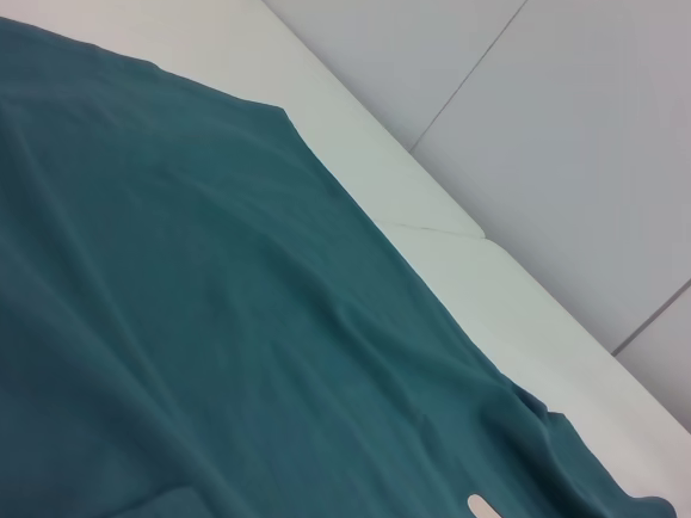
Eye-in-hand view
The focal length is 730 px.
Range to the surface at x=556, y=380?
=> 66.7cm
Distance from the surface at x=244, y=35 to the surface at x=152, y=433?
=> 74.2cm
Where along the depth axis is the surface at x=271, y=223, counting from the camera?
=> 53.7cm
